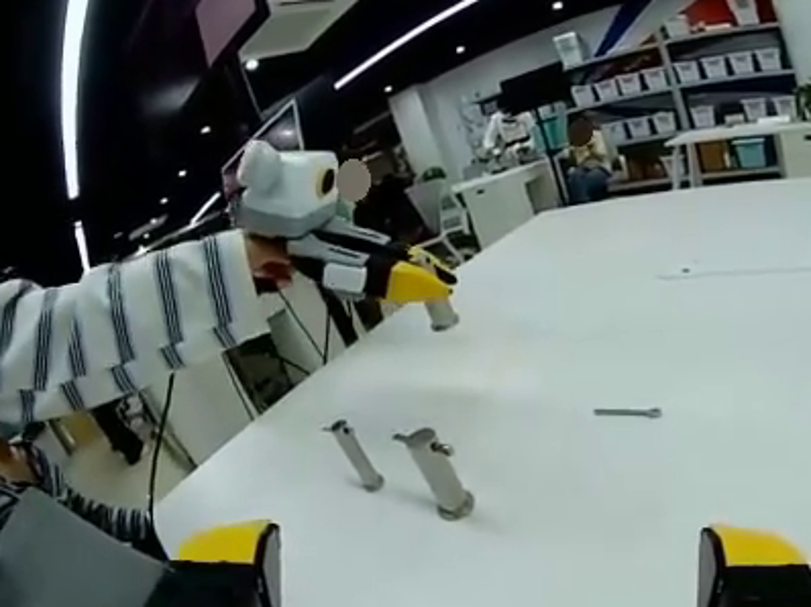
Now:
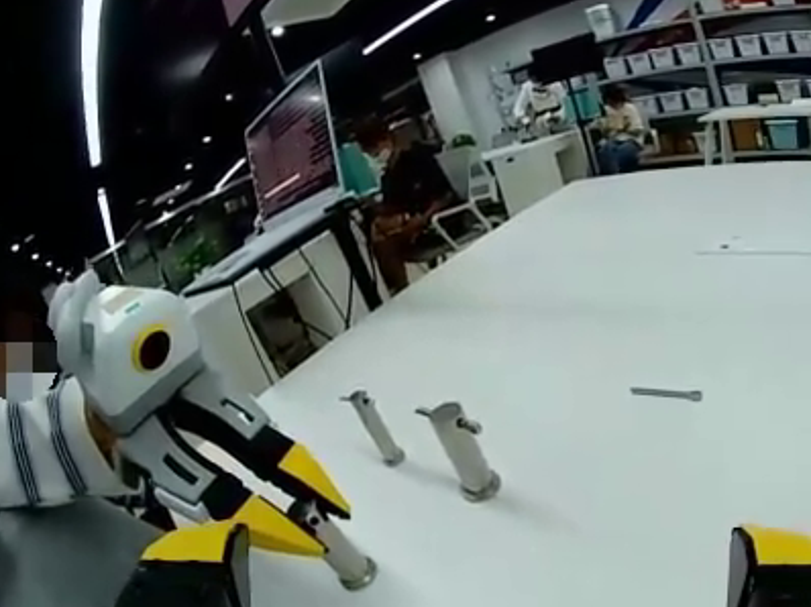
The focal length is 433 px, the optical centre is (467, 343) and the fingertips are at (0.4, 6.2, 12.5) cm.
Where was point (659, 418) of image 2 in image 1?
[623, 436]
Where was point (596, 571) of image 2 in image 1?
[566, 579]
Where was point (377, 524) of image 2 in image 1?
[359, 548]
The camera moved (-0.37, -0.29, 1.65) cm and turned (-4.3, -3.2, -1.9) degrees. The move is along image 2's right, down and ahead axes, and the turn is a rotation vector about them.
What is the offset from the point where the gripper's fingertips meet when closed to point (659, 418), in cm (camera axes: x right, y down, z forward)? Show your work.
In image 1: (623, 436)
Lens distortion: too large to triangulate
Estimated depth ≈ 26.5 cm
Right of the camera ≈ 12.7 cm
Down from the camera ≈ 5.0 cm
From the fingertips = (right, down, depth) − fingertips = (12.7, 5.0, 26.5) − (0.4, 6.2, 12.5) = (12.3, -1.2, 14.0) cm
Between the fingers? no
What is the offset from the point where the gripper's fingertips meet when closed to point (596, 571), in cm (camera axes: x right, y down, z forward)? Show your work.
In image 1: (566, 579)
Lens distortion: significant, but it mostly cancels in the depth
With the camera's turn undone = (566, 579) rotated by (4.3, 3.2, 1.9) degrees = (580, 545)
Parallax in y = 545 − 571 = -26 px
Pixels from centre = 545 − 343 = 202 px
Depth = (focal length × move down − pixels from centre × move ahead) ÷ parallax = (433 × (-0.29) − 202 × 1.65) ÷ (-26) = (-125.57 − 333.3) ÷ (-26) = -458.87 ÷ (-26) = 17.6 cm
Right of the camera ≈ 6.0 cm
Down from the camera ≈ 10.6 cm
From the fingertips = (right, down, depth) − fingertips = (6.0, 10.6, 17.6) − (0.4, 6.2, 12.5) = (5.6, 4.4, 5.1) cm
Between the fingers? no
